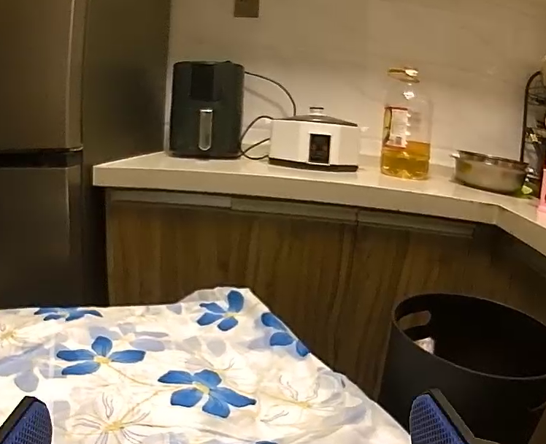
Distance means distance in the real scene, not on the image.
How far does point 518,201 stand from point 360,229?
540 mm

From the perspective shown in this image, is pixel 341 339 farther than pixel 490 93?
No

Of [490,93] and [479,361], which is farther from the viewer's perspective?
[490,93]

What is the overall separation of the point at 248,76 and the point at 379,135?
49.1 centimetres

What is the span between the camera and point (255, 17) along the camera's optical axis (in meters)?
1.460

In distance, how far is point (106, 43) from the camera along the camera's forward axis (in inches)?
39.64

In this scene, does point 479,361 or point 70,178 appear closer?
point 479,361

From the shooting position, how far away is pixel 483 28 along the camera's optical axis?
139.1cm

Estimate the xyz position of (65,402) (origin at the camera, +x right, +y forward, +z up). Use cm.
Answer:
(-19.9, 36.8, -17.0)

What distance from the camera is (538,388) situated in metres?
0.365

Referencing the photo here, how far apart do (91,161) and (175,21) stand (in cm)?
75.0

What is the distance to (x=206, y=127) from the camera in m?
1.266

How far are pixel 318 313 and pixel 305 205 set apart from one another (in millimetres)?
268

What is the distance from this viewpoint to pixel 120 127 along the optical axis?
1.160 m

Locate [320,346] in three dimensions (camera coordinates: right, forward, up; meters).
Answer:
(0.122, 1.094, -0.312)

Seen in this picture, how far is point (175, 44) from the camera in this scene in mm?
1492

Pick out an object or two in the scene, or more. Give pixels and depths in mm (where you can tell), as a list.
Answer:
- bin (478, 367)
- tall dark fridge (4, 104): 874 mm
- blue-flowered cloth (120, 396): 391 mm

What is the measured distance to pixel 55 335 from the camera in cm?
48.3
